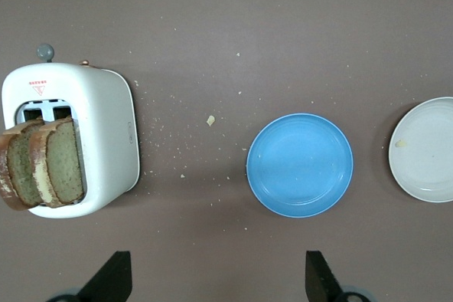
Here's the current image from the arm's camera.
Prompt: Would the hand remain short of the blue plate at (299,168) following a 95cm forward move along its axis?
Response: no

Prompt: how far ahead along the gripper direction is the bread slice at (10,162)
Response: 18.6cm

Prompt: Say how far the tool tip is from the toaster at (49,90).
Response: 37.0cm

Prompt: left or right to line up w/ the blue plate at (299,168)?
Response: right

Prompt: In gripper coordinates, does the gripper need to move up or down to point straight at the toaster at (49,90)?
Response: up

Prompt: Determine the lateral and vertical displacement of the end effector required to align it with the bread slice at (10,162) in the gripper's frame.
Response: 26.0cm to the left / 2.5cm up

